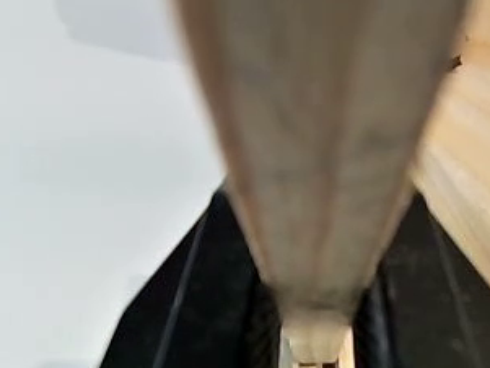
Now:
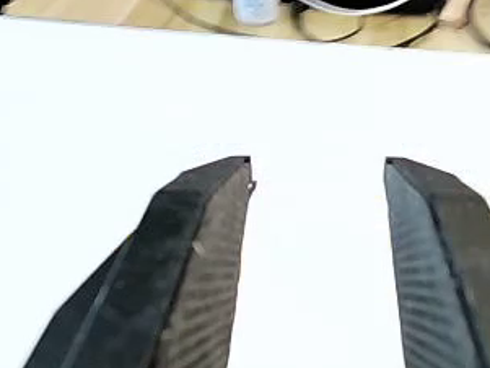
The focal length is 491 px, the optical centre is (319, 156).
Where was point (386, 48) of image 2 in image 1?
out of view
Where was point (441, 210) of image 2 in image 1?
on the gripper
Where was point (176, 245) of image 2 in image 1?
on the gripper
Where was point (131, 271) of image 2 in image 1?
on the gripper
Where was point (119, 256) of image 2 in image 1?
on the gripper
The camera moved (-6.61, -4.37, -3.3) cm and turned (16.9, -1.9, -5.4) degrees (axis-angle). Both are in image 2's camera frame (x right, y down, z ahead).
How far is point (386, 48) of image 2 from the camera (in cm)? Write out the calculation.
In image 1: out of view, so can't triangulate
Depth ~ 40.0 cm
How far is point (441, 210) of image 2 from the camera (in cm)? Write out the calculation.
In image 1: it moves with the camera, so can't triangulate
Depth ~ 7.1 cm
